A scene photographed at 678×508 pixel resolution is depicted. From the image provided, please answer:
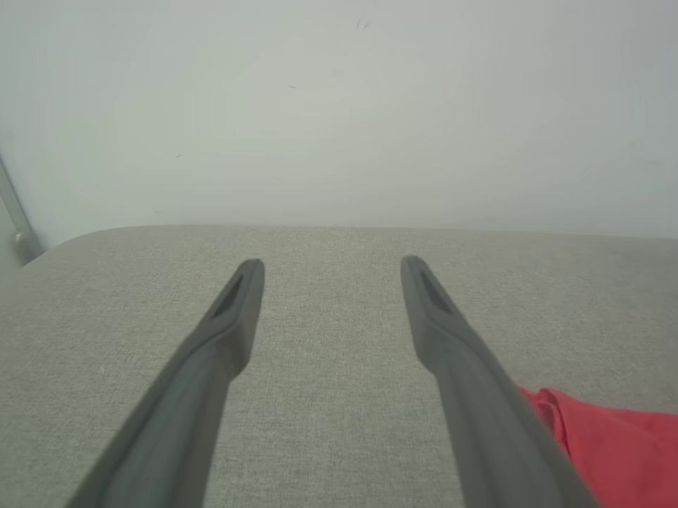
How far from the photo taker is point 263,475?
197 millimetres

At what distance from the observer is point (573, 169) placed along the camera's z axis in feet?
1.998

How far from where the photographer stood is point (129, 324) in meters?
0.299

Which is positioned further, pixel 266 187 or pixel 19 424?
pixel 266 187

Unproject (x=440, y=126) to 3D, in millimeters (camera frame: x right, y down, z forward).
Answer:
(175, -220, 581)

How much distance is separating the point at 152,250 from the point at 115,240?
0.073 meters

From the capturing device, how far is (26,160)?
0.652m

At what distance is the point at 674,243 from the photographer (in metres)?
0.439

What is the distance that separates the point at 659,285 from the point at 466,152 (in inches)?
13.83

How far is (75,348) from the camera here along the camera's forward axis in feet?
0.911

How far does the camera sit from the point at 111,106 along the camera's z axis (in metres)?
0.589

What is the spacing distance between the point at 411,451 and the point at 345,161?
0.501 meters

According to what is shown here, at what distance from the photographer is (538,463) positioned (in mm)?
56

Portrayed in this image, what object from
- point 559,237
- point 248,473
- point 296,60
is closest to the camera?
point 248,473

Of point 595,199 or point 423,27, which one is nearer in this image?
point 423,27

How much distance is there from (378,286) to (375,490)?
0.184m

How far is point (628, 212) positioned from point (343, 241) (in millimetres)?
604

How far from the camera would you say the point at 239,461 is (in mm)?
203

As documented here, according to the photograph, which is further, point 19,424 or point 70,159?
point 70,159

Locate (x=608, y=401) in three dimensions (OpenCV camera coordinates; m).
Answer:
(0.189, 0.104, 0.234)

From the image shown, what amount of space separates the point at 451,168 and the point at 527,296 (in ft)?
1.135

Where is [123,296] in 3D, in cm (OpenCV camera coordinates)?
(-20.4, 4.0, 33.4)

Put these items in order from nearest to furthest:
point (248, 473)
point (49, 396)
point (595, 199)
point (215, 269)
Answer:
point (248, 473)
point (49, 396)
point (215, 269)
point (595, 199)
